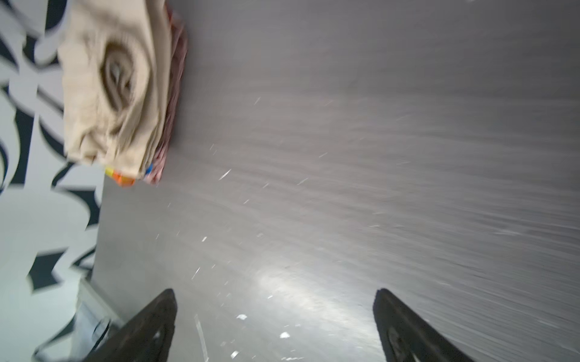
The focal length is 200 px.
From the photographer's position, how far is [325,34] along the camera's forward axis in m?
0.267

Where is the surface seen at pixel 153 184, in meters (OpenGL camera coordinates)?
(-0.276, -0.005, -0.442)

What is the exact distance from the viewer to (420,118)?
8.40 inches

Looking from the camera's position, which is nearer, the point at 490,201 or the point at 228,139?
the point at 490,201

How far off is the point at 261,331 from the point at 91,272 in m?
0.616

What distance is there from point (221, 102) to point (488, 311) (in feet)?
1.367

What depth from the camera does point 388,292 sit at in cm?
8.6

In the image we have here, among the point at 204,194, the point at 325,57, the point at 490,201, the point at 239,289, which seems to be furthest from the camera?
the point at 204,194

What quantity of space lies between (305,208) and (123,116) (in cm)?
31.5

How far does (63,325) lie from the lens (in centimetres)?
58.3

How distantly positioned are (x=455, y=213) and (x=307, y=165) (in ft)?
0.534

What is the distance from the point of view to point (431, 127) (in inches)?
8.23

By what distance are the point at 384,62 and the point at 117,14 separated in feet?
1.365

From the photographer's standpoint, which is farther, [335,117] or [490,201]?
[335,117]

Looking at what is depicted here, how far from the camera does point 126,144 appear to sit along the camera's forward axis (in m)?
0.336

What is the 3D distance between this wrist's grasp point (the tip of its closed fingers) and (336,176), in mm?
184

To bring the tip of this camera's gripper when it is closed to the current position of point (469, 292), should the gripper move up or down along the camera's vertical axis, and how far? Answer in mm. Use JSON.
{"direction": "down", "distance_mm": 47}

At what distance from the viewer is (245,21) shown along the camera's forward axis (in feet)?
1.099

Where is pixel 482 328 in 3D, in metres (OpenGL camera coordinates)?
(0.185, -0.126, -0.186)

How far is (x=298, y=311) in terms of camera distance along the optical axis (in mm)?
272

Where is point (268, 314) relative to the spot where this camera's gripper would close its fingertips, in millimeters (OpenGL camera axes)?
(-17, -130, -200)

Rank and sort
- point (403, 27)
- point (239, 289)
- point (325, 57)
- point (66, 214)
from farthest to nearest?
point (66, 214) → point (239, 289) → point (325, 57) → point (403, 27)

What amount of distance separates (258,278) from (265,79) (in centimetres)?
28.5

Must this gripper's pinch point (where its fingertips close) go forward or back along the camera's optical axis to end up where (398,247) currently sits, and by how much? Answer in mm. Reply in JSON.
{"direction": "forward", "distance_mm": 125}

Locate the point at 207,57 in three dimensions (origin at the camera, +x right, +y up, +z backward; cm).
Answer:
(-13.6, 21.6, -37.7)

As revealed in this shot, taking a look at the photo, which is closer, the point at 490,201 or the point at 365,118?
the point at 490,201

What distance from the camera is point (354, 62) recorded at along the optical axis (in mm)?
248
